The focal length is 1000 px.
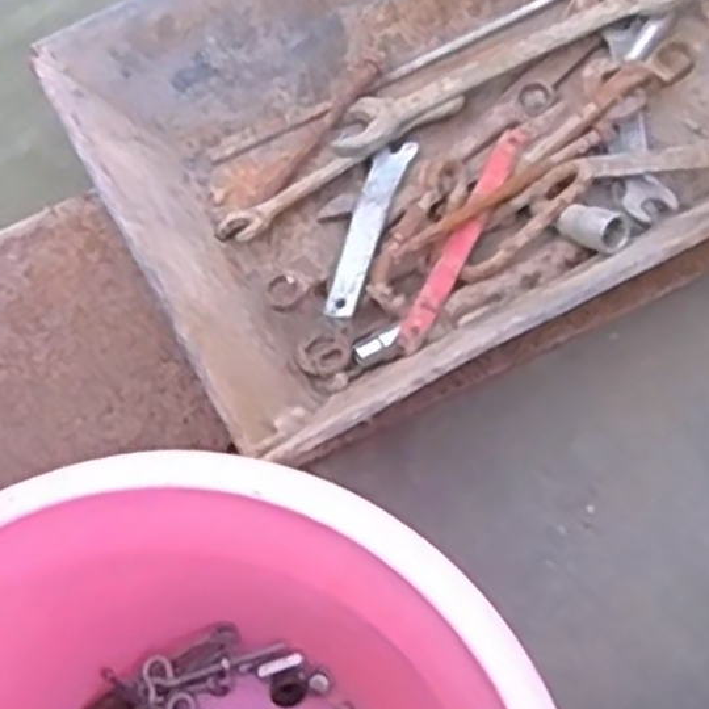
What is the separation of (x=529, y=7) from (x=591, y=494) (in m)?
0.37

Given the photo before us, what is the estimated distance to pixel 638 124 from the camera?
704 millimetres

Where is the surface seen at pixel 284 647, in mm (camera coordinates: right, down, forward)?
(-41, 169, 576)

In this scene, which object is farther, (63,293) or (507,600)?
(63,293)

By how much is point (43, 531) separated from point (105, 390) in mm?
296

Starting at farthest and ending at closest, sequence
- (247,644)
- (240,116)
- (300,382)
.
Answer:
(240,116) > (300,382) > (247,644)

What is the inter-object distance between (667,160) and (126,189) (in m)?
0.35

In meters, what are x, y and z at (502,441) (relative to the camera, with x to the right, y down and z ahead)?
(0.093, 0.055, 0.646)

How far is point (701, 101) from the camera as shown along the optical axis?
72.5 centimetres

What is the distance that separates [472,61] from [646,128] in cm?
13.1

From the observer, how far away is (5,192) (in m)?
0.73

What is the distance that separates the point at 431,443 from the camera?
643mm

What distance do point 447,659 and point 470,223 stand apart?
353mm

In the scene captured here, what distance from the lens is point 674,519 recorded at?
62.0 centimetres

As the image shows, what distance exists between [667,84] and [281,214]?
0.28 meters

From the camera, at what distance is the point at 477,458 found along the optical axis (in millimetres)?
642

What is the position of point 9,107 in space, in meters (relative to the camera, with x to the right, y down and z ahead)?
(-0.272, -0.196, 0.766)

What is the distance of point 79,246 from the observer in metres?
0.70

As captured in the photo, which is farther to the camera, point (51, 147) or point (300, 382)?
point (51, 147)

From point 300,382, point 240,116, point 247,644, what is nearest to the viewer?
point 247,644

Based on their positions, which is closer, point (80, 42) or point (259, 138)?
point (80, 42)

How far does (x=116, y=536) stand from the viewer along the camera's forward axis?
403mm

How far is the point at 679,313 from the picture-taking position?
67.5 centimetres
